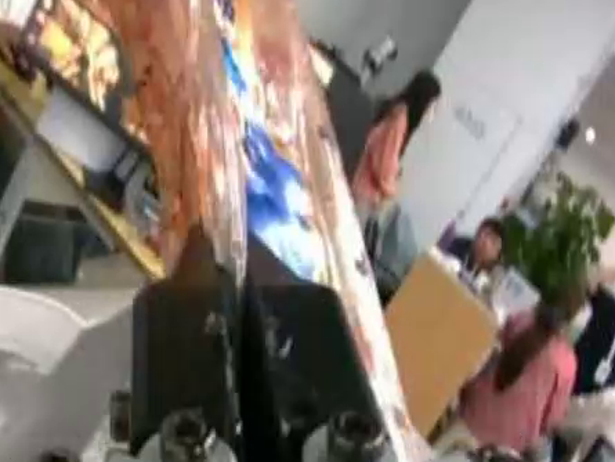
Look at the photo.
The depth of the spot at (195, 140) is 14 cm.
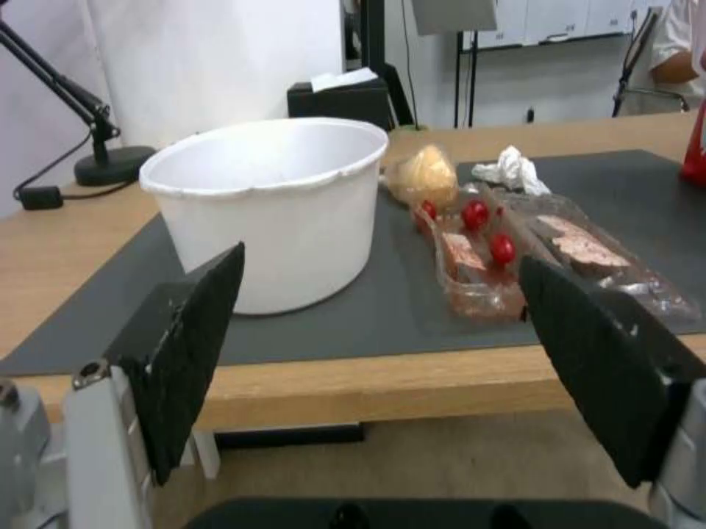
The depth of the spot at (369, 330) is 29 cm.
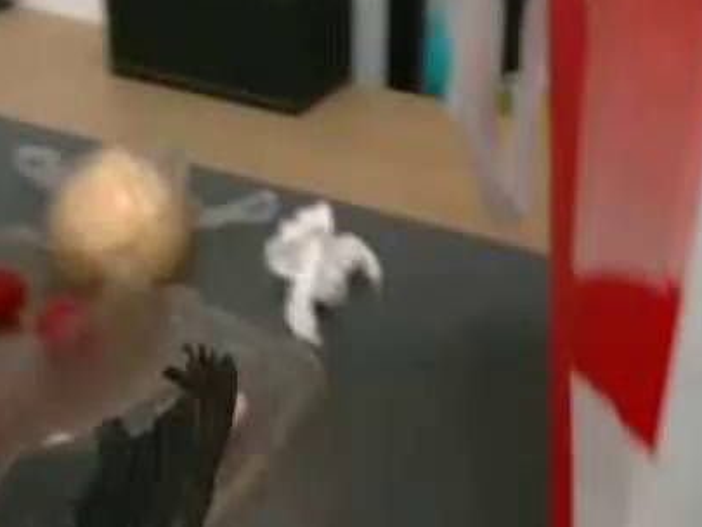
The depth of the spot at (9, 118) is 78 cm.
